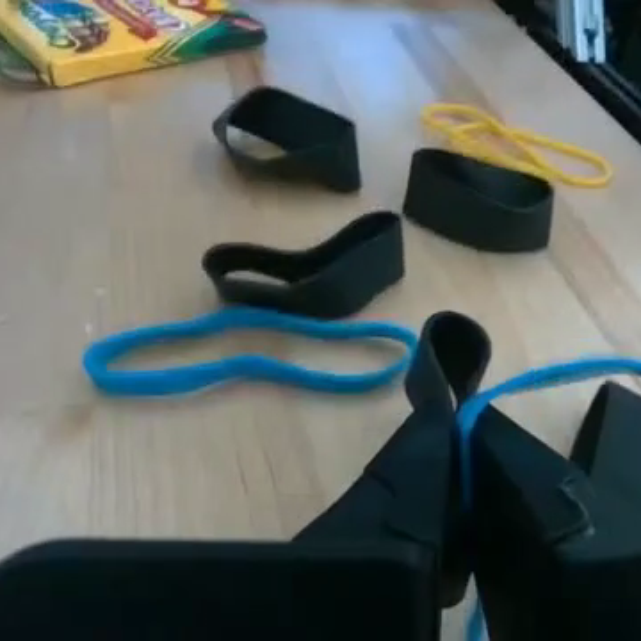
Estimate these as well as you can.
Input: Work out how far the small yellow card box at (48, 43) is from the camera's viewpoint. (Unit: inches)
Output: 8.7
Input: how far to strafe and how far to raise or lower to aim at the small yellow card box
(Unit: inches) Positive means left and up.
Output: (5.7, 3.3)
